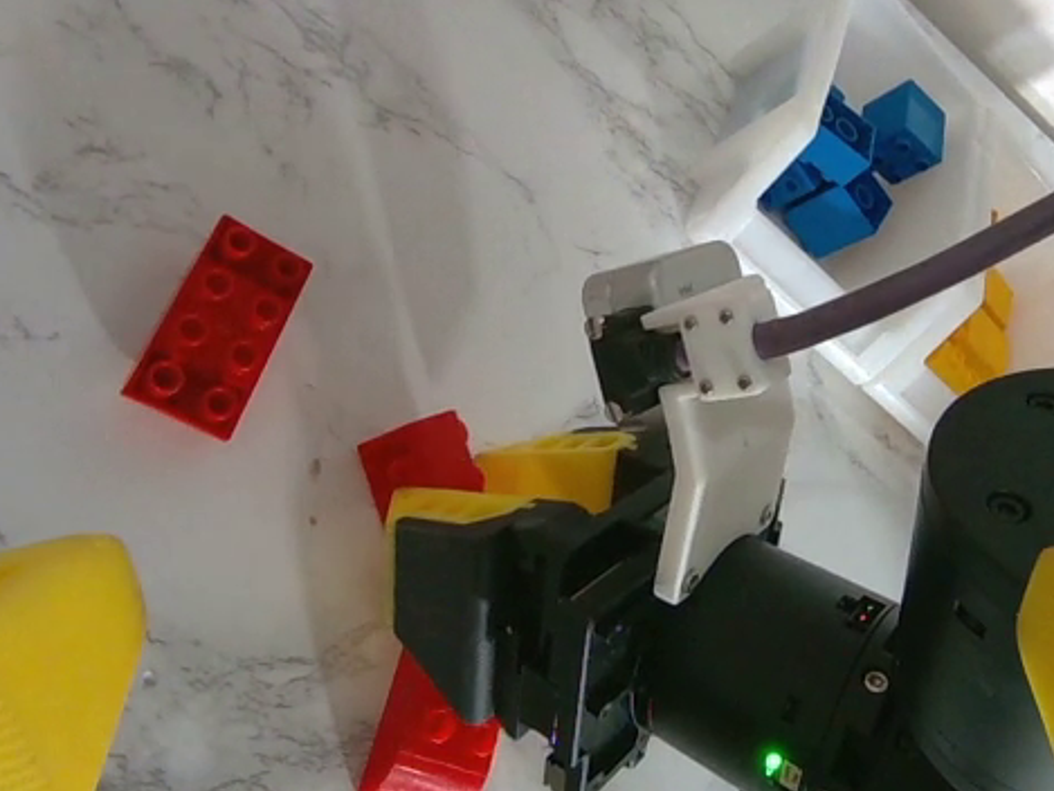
Q: What distance separates the longer red lego near (205, 358) from the camera? [inches] Number only.
A: 9.9
Q: To grasp the longer red lego near (205, 358), what opening width is needed? [inches] Number only.
A: 1.2
Q: Sanity check: how long is the longer red lego near (205, 358) really? [inches] Number only.
A: 2.4
Q: So how far away from us is the blue brick near (911, 122) in this picture? [inches] Number only.
A: 17.8
